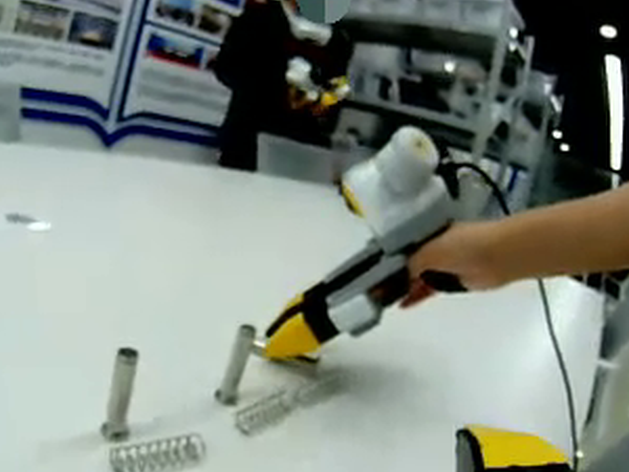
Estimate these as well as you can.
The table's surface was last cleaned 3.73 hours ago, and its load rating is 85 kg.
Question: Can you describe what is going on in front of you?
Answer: Someone's hand is holding a grey and yellow hand-held device over a white table, with its yellow tip near some metal parts. Metal pins and coil springs are on the table. In the background there are display panels, shelving and a figure in dark clothing.

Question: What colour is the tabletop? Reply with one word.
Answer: White

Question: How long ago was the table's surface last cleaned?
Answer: 3.73 hours ago

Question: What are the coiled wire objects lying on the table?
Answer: Metal springs

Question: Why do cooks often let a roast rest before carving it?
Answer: Resting helps the meat hold on to its juices when it is cut.

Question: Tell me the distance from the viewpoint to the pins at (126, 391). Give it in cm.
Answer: 20.5 cm

